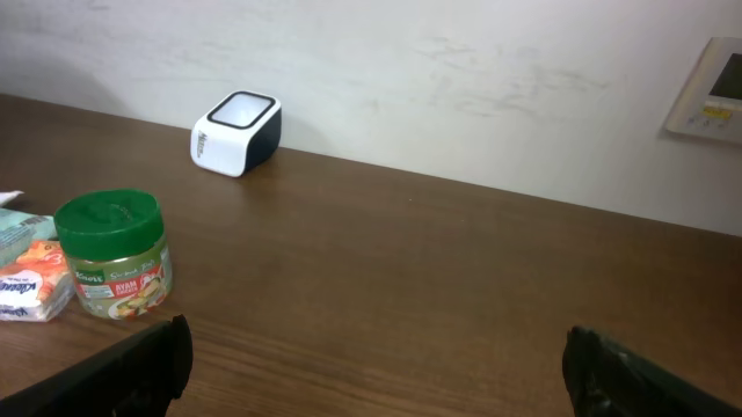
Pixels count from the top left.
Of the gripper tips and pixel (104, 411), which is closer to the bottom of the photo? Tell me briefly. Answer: Pixel (104, 411) is closer to the bottom edge than the gripper tips.
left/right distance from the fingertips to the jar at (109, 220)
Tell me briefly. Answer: Roughly 18.6 cm to the left for the jar.
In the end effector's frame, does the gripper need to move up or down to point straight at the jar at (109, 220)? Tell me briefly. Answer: Shift down.
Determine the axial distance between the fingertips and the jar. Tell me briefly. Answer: Around 16.6 cm to go.
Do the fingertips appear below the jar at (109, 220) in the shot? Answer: Yes.
